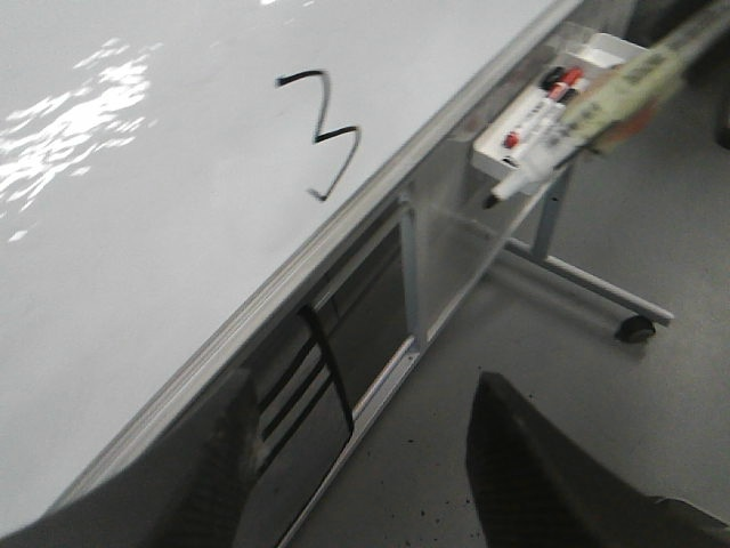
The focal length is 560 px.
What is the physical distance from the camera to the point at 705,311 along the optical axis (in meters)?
1.203

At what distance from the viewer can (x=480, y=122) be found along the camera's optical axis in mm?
583

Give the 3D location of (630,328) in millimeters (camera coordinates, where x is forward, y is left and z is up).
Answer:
(1176, -549, -159)

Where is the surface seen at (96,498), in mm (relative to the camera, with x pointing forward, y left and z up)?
(69, 33, -30)

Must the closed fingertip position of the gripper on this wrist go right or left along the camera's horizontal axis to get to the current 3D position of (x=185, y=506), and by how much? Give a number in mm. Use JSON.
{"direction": "left", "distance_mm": 21}

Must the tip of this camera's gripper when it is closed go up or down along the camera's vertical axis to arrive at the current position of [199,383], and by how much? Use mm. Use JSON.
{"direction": "down", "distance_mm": 41}

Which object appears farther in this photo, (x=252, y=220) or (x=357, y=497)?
(x=357, y=497)

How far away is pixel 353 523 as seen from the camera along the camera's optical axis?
1.021 meters

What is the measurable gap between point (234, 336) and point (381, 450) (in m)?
0.842

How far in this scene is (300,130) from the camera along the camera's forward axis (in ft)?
1.156

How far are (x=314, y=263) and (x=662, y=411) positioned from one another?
993 mm

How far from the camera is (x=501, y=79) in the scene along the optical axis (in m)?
0.459

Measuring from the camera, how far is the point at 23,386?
0.880ft

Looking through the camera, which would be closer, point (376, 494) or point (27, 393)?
point (27, 393)

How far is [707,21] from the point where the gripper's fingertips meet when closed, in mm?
181

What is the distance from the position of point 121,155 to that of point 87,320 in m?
0.085

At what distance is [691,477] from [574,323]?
349 millimetres

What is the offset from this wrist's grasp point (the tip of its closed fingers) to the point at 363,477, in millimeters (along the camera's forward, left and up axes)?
(950, 4, -394)

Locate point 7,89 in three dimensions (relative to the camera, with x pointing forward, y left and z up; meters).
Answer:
(0.261, 0.165, 0.074)

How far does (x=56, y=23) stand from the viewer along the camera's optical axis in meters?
0.271

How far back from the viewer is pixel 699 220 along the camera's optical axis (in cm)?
133.6

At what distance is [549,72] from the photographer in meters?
0.664

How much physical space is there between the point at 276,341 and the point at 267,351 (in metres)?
0.010

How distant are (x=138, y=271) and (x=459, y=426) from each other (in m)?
0.929

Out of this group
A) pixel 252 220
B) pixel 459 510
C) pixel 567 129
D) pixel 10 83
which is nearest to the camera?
pixel 567 129

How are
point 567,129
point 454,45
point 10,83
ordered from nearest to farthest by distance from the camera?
point 567,129
point 10,83
point 454,45
